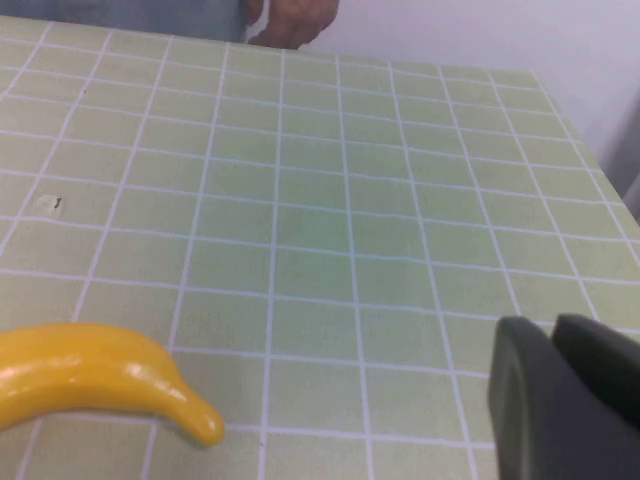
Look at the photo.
### Can you tell how far the spot at pixel (x=556, y=151) is from the camera?
I'd say 58.3 centimeters.

### Using depth, how far is the spot at pixel (x=504, y=245) from the spot at pixel (x=193, y=184)?
My estimate is 23.3 centimeters.

### In this photo, does the spot at pixel (x=34, y=142) lie less than 70 centimeters from the point the shot was taken from? (yes/no)
Yes.

### The spot at pixel (x=504, y=245) is how far from the camera?
About 45.1 centimeters from the camera.

